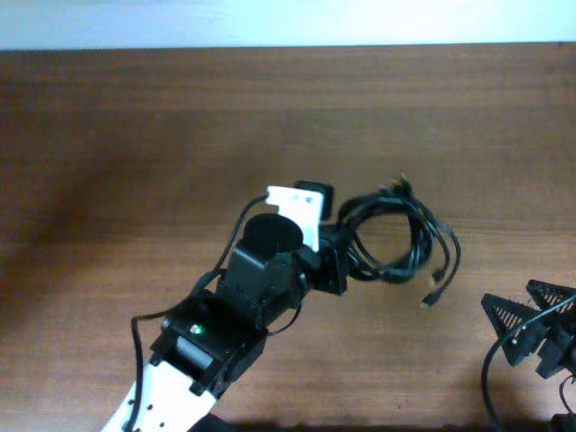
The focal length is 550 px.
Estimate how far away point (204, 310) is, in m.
0.514
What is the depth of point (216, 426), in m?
0.702
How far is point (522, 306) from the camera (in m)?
0.579
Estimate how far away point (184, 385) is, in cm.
47.2
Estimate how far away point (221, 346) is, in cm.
49.0
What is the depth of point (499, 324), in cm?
59.8
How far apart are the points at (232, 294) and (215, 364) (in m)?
0.069
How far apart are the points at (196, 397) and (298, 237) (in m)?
0.167
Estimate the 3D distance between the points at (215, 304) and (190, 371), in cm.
8.1
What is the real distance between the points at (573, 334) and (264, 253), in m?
0.316
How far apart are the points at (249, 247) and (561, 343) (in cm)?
32.6
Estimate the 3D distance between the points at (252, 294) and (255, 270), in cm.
3.0
